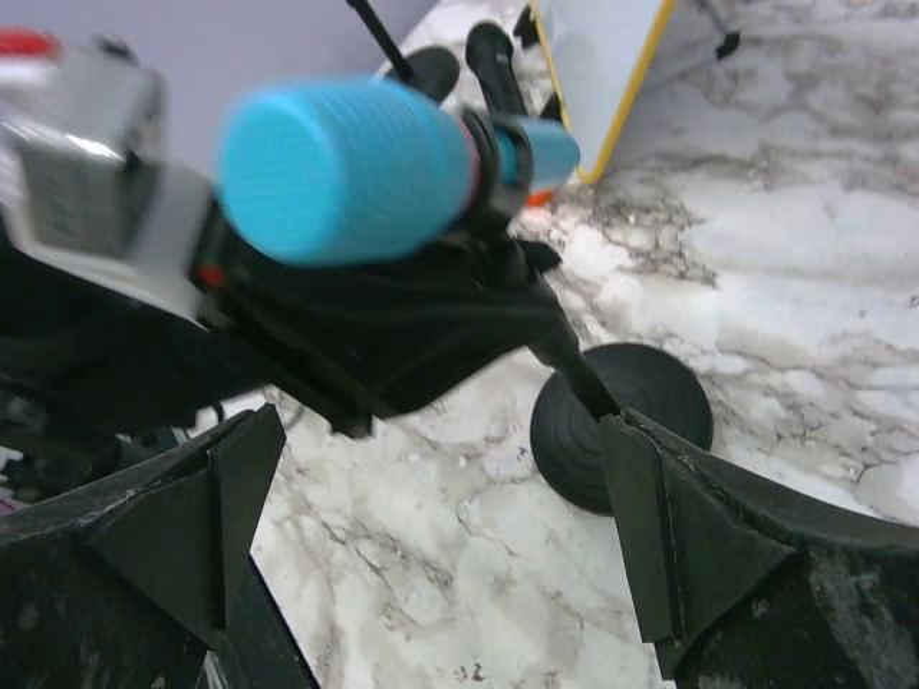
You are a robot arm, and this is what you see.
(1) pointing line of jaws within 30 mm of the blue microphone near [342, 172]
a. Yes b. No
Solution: b
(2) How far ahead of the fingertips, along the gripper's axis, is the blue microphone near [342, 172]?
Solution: 16 mm.
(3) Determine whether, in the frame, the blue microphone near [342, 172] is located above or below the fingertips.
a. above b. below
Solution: a
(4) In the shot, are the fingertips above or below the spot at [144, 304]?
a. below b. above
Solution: a
